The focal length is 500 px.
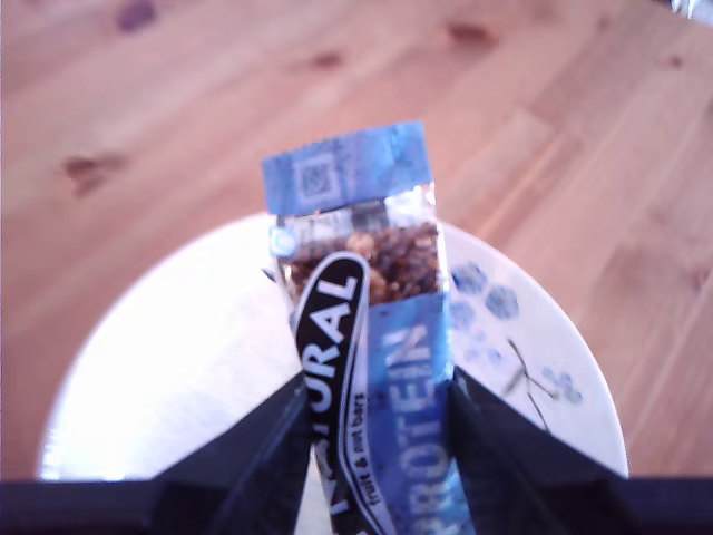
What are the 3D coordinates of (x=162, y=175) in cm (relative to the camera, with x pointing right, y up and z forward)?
(-10.9, 5.3, 27.4)

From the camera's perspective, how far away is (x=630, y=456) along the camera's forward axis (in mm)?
211

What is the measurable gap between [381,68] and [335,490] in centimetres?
28.8

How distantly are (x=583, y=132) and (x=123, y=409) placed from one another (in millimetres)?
297

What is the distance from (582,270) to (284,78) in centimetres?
21.5

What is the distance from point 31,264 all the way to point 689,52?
45.3 centimetres

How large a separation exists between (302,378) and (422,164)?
0.06 meters

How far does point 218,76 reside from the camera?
1.051 feet

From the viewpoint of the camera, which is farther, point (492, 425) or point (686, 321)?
point (686, 321)

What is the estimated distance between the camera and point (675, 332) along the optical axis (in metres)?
0.25

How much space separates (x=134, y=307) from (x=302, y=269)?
0.10 meters

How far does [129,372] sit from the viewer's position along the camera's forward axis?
18.9 centimetres

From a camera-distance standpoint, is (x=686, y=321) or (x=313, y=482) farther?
(x=686, y=321)

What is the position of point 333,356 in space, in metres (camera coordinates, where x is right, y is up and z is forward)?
(-0.007, -0.020, 0.121)

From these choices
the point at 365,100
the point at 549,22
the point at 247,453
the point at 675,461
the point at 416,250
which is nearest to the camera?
the point at 247,453

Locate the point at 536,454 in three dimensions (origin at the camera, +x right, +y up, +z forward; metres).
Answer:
(0.029, -0.031, 0.086)

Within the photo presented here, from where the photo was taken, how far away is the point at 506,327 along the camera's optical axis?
0.22 m

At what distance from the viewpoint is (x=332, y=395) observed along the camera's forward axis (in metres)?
0.12

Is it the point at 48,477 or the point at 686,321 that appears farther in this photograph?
the point at 686,321

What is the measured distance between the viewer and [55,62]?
316 millimetres

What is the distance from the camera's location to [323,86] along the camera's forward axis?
0.32 m

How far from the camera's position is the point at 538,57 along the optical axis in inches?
14.11

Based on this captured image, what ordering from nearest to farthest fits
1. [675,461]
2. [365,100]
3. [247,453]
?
[247,453] < [675,461] < [365,100]
